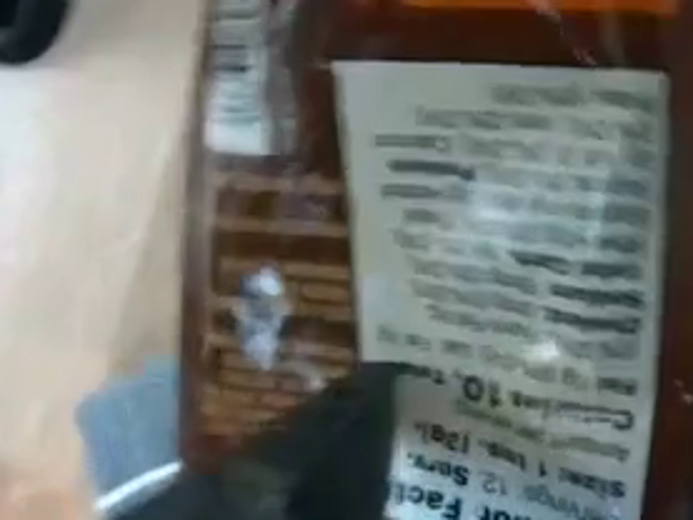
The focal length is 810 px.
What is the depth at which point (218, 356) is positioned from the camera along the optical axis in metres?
0.12

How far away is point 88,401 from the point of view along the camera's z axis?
0.512 ft

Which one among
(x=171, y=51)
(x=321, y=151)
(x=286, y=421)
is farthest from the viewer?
(x=171, y=51)

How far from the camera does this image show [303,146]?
0.11 meters

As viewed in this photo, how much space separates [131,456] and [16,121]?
0.06 meters

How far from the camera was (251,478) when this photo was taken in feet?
0.24

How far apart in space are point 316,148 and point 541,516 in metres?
0.06

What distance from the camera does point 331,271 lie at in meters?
0.11

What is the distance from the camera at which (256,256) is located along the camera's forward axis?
0.12 metres

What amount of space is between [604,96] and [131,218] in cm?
8.7

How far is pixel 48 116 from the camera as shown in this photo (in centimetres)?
14.9

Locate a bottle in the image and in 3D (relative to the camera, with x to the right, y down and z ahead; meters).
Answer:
(459, 171), at (0.014, -0.011, 0.099)

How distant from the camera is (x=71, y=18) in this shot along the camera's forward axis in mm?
143

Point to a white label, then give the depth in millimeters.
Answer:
(494, 271), 98 millimeters

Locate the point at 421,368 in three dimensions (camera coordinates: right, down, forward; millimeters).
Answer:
(10, 14, 104)

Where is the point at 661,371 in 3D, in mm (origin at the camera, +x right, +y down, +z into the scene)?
(37, 13, 90)

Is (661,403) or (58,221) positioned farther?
(58,221)
